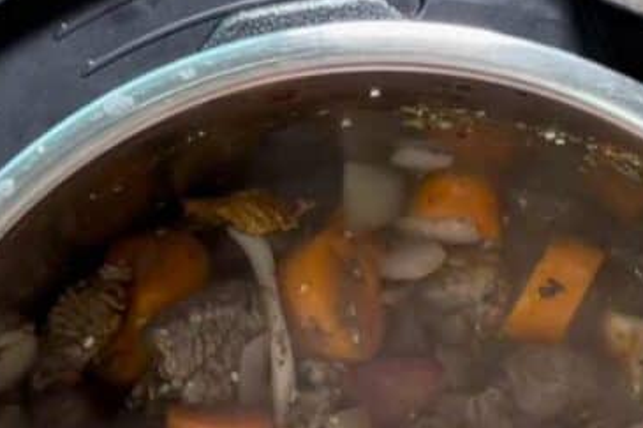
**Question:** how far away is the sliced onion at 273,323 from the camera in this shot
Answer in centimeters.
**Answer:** Approximately 48 centimeters.

